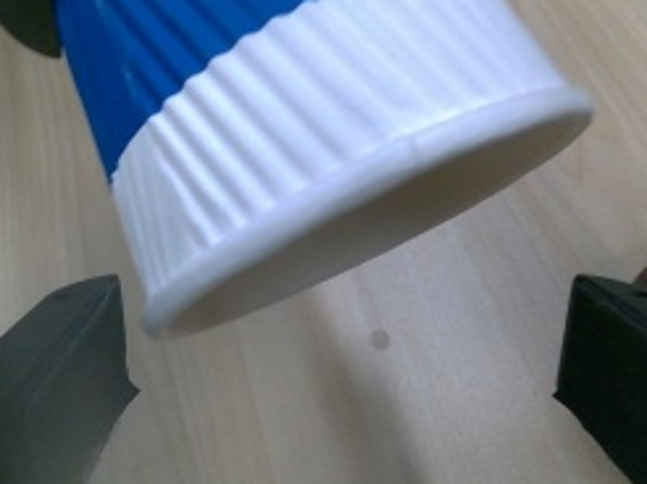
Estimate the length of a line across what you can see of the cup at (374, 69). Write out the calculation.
Physical size ~ 5.8 cm
Opposite edges: (99, 149), (523, 26)
Size in the image = sqrt((523 - 99)**2 + (149 - 26)**2) = 441 px
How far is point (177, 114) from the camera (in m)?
0.067
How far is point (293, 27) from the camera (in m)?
0.062
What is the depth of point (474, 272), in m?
0.185
